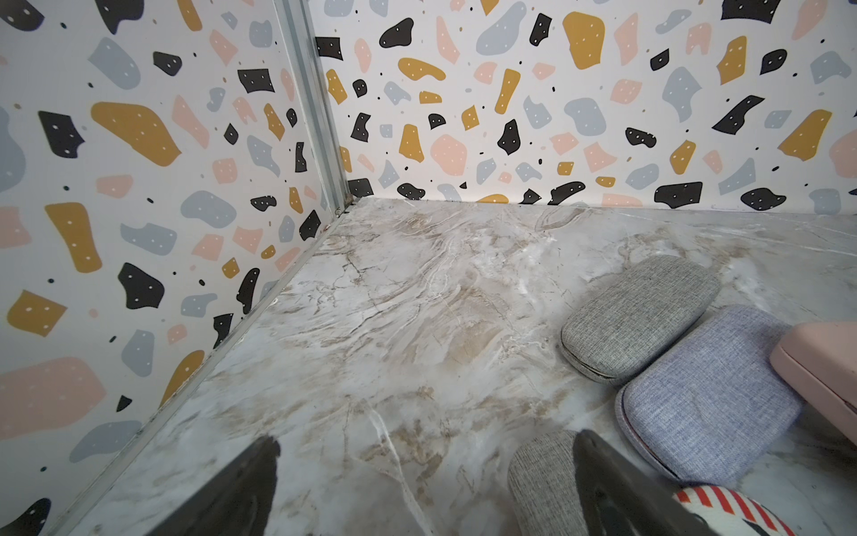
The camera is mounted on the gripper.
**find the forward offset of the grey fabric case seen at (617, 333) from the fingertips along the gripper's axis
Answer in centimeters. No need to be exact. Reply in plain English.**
11 centimetres or so.

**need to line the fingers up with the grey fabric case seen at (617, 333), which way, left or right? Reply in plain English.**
Right, no doubt.

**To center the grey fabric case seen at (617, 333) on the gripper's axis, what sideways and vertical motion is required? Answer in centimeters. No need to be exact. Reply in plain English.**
Move the gripper 14 centimetres to the right and 4 centimetres down.

